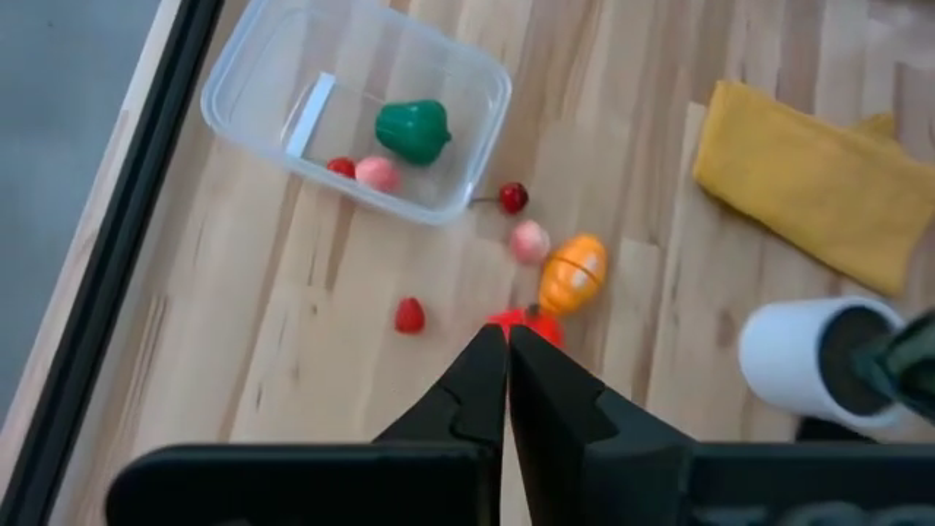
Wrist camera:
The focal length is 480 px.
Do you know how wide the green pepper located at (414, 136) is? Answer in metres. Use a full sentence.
For the green pepper located at (414, 136), the width is 0.052 m.
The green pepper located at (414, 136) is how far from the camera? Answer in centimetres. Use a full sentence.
Measured from the camera, the green pepper located at (414, 136) is 34.6 cm away.
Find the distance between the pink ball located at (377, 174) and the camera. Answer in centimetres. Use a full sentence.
The camera is separated from the pink ball located at (377, 174) by 34.8 cm.
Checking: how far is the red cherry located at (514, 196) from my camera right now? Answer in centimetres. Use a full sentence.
The range from the camera to the red cherry located at (514, 196) is 37.5 cm.
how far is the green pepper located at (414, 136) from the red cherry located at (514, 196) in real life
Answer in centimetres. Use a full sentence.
Between the red cherry located at (514, 196) and the green pepper located at (414, 136), the distance is 9.1 cm.
